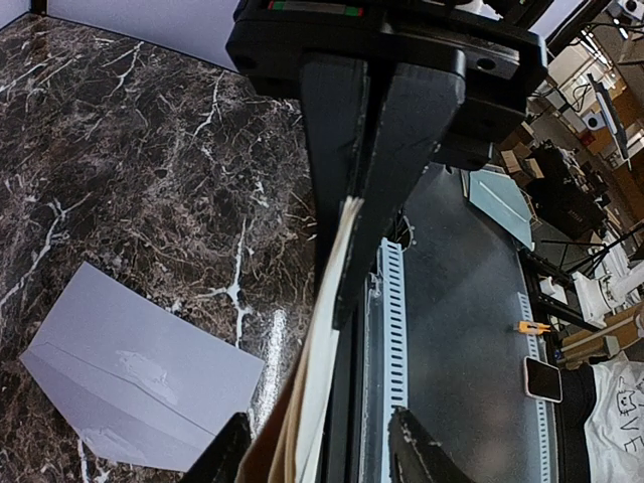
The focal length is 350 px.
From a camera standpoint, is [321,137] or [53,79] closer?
[321,137]

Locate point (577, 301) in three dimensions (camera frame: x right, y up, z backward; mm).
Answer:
(711, -157, -736)

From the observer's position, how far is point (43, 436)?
208mm

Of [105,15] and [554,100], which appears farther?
[554,100]

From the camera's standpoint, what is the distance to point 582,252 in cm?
300.2

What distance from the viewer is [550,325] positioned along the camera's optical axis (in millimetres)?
648

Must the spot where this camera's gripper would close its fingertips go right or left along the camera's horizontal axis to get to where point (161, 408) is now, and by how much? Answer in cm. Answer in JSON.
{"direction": "left", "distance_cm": 14.4}

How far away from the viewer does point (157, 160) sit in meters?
0.410

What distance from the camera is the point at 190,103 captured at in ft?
1.604

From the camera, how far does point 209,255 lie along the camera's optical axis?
38.2cm

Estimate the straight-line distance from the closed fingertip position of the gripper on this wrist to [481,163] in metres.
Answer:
0.115

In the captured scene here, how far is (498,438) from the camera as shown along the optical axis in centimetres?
42.8

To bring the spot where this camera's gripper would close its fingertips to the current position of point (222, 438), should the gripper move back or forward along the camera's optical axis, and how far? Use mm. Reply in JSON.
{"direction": "back", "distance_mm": 17}

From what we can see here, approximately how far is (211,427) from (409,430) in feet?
0.899

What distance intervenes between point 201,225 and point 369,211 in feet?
1.112

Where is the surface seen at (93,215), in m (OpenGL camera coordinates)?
(-0.248, 0.031, -0.334)

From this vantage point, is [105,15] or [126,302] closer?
[126,302]

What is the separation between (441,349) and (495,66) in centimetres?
45.2

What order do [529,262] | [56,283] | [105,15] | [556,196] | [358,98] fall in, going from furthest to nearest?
[556,196]
[529,262]
[105,15]
[56,283]
[358,98]

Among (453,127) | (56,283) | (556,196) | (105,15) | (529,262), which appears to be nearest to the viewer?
(453,127)

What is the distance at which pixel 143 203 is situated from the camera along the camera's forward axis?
0.372m

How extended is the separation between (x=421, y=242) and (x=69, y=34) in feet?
2.450

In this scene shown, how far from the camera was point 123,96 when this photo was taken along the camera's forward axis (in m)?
0.434

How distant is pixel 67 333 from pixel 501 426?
59.9 cm

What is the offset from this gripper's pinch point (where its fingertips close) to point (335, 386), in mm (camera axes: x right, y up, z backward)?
(22, -108, -274)

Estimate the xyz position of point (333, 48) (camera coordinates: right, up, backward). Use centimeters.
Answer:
(0.5, 5.3, -8.4)

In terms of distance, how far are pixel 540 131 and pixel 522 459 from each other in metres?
4.290
